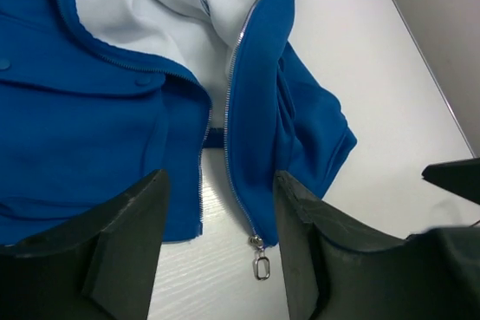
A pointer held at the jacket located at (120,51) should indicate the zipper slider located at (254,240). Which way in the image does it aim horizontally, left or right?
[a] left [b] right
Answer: b
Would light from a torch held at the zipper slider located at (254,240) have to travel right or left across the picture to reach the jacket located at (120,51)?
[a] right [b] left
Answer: b
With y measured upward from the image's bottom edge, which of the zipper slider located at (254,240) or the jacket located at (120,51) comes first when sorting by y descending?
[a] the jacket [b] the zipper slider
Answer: a
